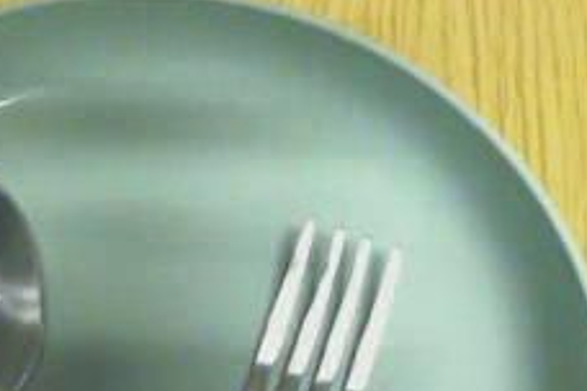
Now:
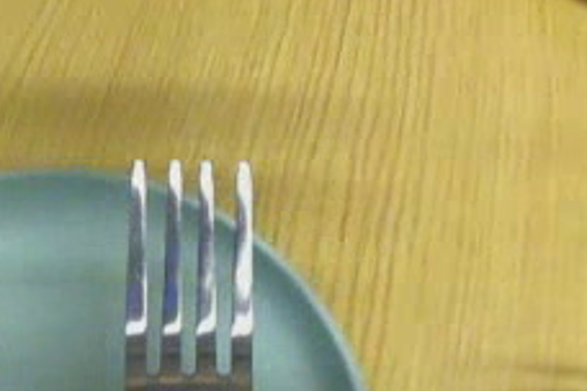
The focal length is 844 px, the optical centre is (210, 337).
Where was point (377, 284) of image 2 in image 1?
[527, 141]
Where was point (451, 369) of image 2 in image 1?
out of view
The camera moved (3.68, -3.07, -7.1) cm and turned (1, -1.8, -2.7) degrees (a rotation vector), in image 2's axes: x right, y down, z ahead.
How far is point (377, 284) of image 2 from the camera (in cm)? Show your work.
Match in image 1: (527, 141)
Lens distortion: too large to triangulate
Depth: about 27.3 cm
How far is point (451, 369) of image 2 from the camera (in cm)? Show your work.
Match in image 1: out of view, so can't triangulate
Depth: about 26.1 cm
